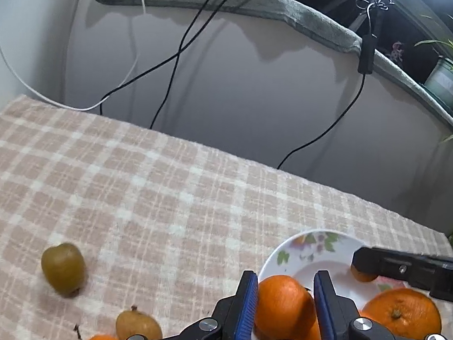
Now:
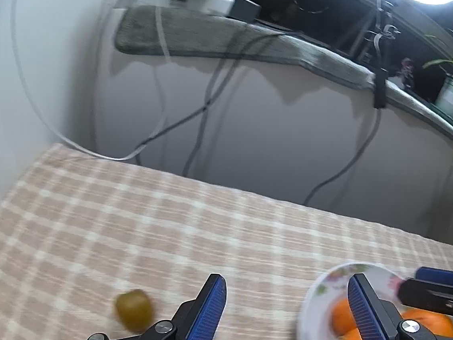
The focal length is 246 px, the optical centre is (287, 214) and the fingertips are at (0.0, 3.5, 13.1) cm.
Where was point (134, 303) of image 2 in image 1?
[62, 258]
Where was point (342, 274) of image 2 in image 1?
[309, 242]
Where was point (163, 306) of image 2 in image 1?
[96, 266]
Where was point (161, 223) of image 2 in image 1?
[110, 173]
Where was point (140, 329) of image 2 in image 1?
[67, 289]
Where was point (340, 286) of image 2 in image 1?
[305, 255]
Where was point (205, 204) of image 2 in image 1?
[161, 155]
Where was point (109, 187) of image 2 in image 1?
[63, 136]
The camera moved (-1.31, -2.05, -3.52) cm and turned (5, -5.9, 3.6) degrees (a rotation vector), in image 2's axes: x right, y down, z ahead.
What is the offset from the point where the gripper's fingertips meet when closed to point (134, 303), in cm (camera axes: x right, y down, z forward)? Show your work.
In image 1: (62, 258)
Lens distortion: too large to triangulate
Depth ≈ 14.7 cm
Right of the camera ≈ -11.2 cm
Down from the camera ≈ 6.5 cm
From the fingertips = (right, down, depth) - fingertips = (-11.2, 6.5, 14.7) - (0.0, 3.5, 13.1) = (-11.2, 3.0, 1.6) cm
Is that point where the fingertips would close? no
